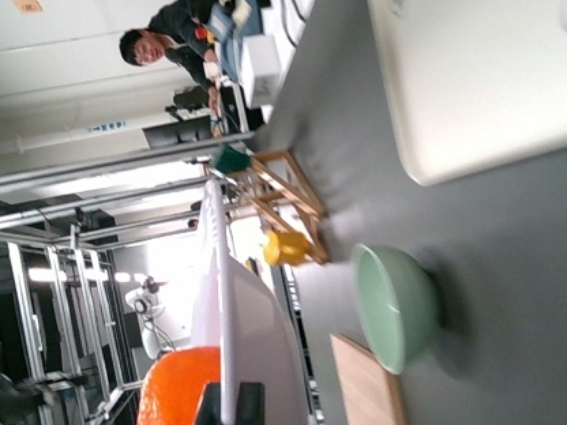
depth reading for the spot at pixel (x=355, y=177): 0.727 m
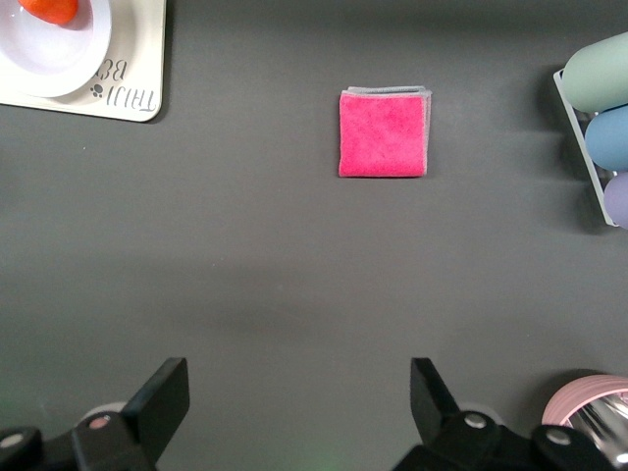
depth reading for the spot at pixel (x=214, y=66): 0.548 m
